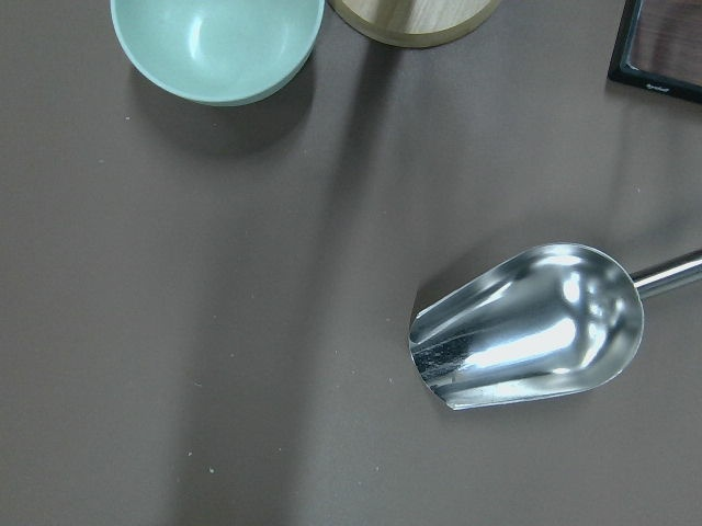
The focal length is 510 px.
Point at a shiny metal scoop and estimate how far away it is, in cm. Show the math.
Position in the image: (546, 326)
Endpoints: (545, 245), (572, 393)
Apparent size = sqrt((572 - 545)^2 + (393 - 245)^2) = 150 px
Real size: about 10.1 cm
Distance = focal length * real size / apparent size = 510 * 10.1 / 150 = 34.3 cm
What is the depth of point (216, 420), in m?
0.367
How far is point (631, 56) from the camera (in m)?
0.361
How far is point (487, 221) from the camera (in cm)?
36.9
